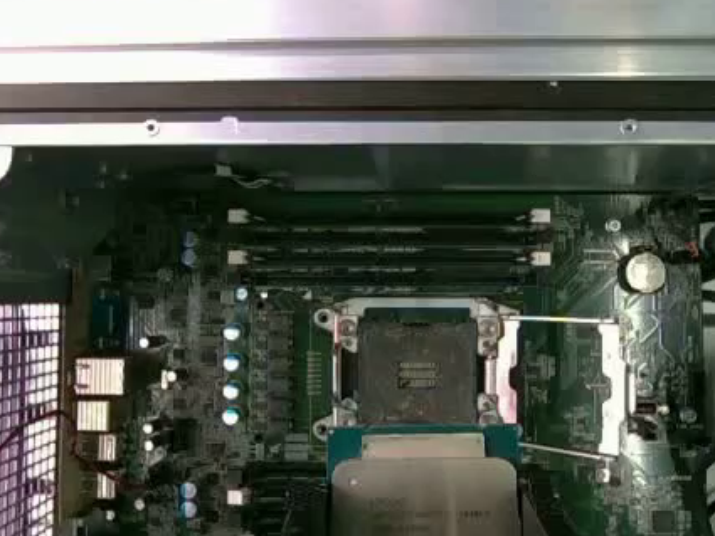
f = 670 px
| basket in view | no |
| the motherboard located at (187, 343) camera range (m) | 0.343 |
